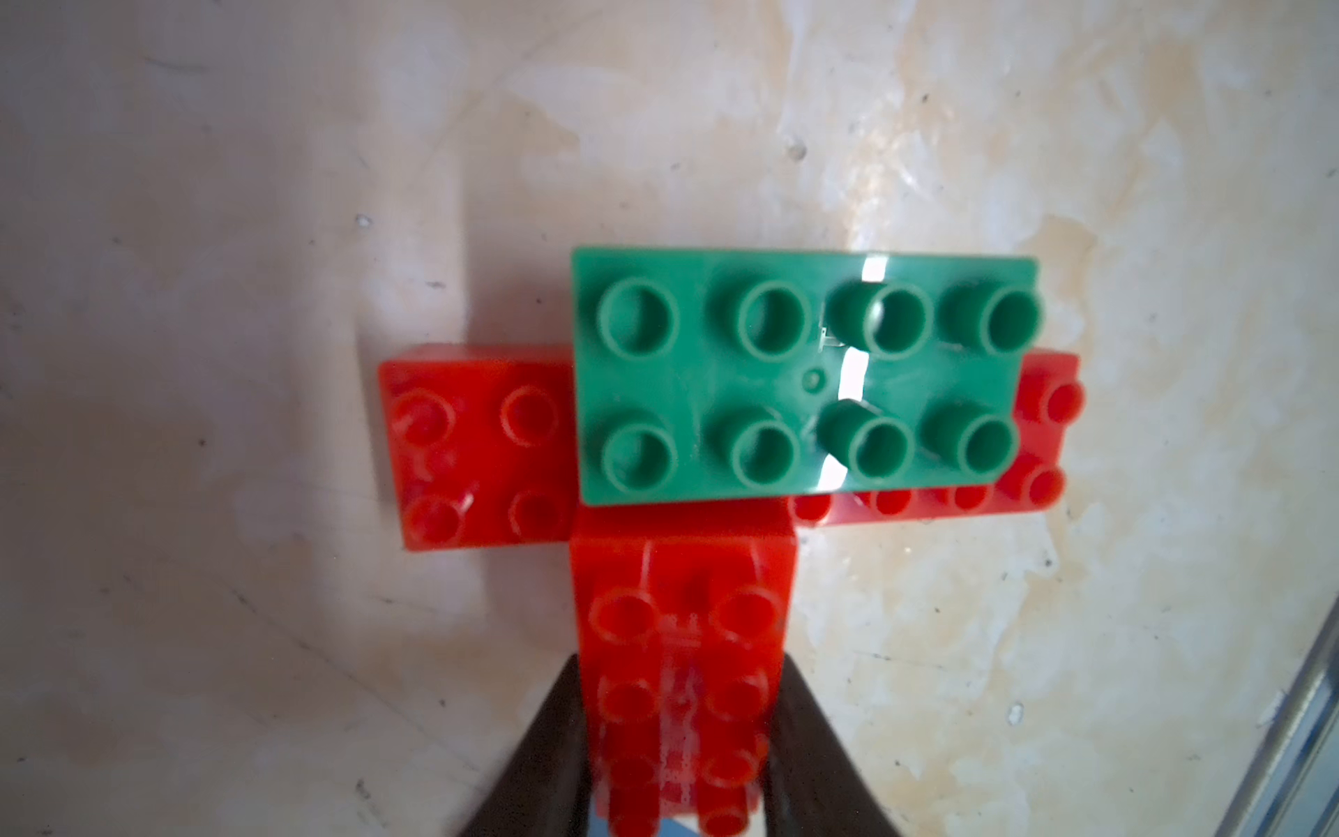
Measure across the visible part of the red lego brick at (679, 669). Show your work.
Actual span ≈ 3.1 cm
Edge pixels: (581, 674), (781, 665)
Apparent span = √((781 − 581)² + (674 − 665)²) = 200 px
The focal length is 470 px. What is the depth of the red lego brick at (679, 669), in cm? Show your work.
Depth = focal length × actual span / apparent span = 470 × 3.1 / 200 = 7.3 cm
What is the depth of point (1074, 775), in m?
0.157
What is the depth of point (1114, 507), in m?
0.127
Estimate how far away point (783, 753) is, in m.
0.071
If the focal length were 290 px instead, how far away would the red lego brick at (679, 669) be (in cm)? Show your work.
Depth = focal length × actual span / apparent span = 290 × 3.1 / 200 = 4.5 cm
